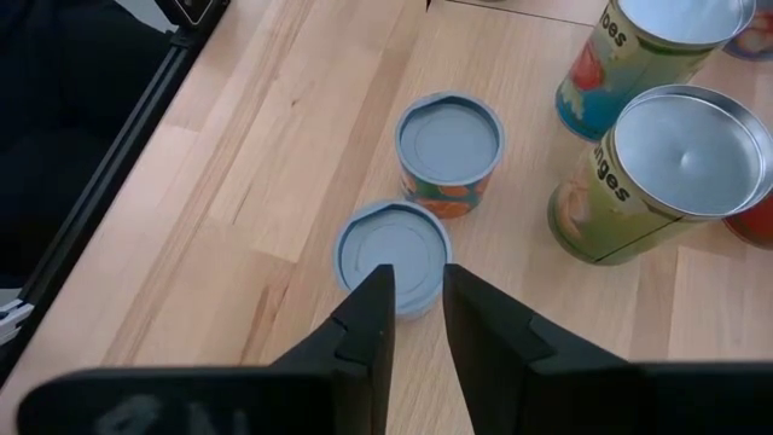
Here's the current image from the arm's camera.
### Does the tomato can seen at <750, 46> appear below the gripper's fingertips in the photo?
no

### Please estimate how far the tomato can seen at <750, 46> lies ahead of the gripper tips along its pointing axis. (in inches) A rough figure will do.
11

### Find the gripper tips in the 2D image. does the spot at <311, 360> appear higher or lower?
lower

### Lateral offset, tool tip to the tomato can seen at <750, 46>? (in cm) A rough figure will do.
right by 31

